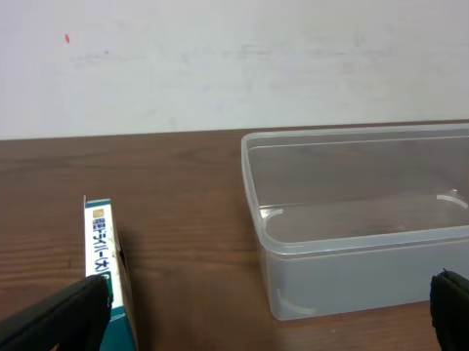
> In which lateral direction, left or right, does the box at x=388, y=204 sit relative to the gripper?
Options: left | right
right
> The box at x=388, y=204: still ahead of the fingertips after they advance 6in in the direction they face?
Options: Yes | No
Yes
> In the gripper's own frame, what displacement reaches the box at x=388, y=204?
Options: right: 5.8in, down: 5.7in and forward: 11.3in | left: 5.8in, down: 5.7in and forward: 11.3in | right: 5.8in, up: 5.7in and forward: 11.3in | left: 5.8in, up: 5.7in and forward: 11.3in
right: 5.8in, down: 5.7in and forward: 11.3in
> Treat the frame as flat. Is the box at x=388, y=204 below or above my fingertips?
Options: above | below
above
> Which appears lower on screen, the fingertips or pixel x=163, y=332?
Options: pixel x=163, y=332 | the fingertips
pixel x=163, y=332
